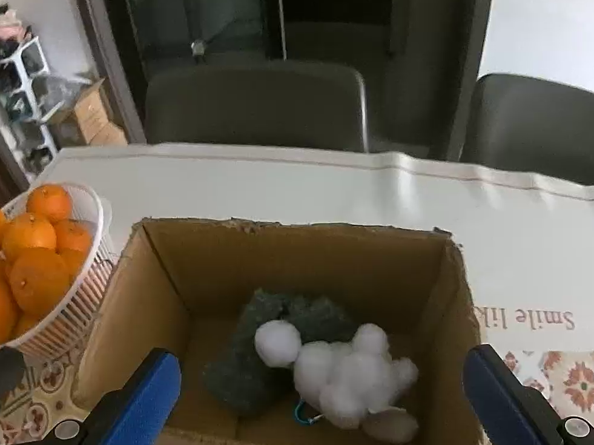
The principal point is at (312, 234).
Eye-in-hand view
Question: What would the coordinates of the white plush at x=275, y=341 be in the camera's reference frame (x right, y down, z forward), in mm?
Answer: (-32, 69, 263)

